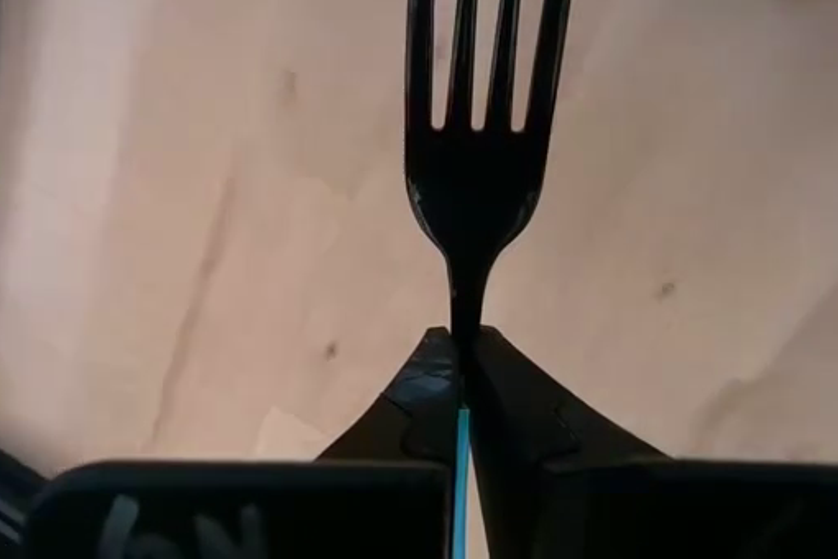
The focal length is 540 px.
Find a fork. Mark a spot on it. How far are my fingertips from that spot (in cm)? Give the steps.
Where the fingertips would meet: pixel (452, 362), depth ≈ 11.0 cm
Fork: pixel (474, 166), depth ≈ 9.9 cm
Ahead = object depth - fingertip depth = 9.9 - 11.0 = -1.1 cm
Right of the fingertips ≈ 0.3 cm
Down from the fingertips ≈ -3.8 cm
Straight-line distance = √(ahead² + right² + down²) = √((-1.1)² + 0.3² + (-3.8)²) = 4.0 cm
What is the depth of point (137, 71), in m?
0.198
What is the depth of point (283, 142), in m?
0.189
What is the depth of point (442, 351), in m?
0.095
